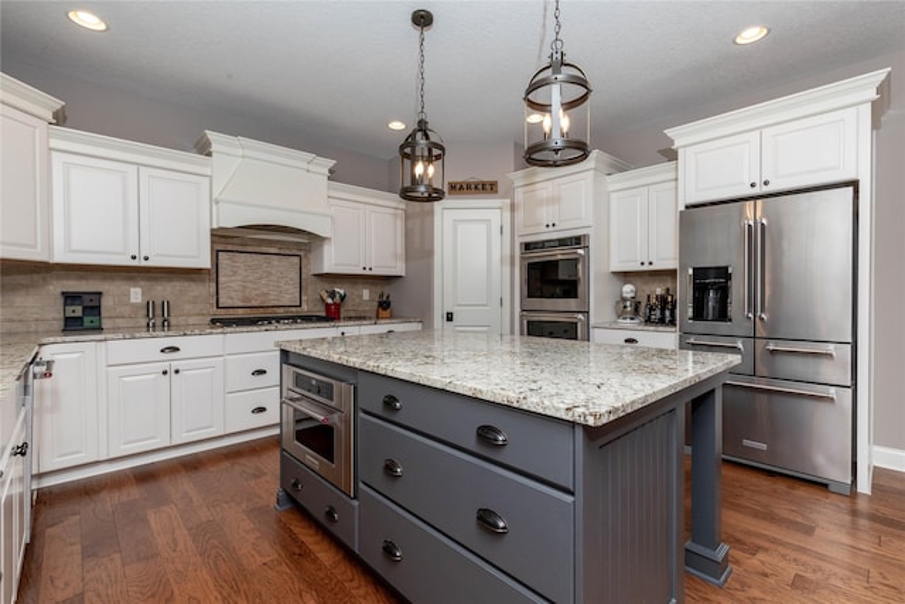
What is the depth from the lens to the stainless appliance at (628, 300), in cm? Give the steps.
Opposite edges: (628, 283), (628, 322)
Physical size across the line of sight: about 35.2 cm
Size in the image = 322 - 283 = 39 px
Focal length: about 450 px
Depth = focal length * physical size / size in the image = 450 * 35.2 / 39 = 406.2 cm
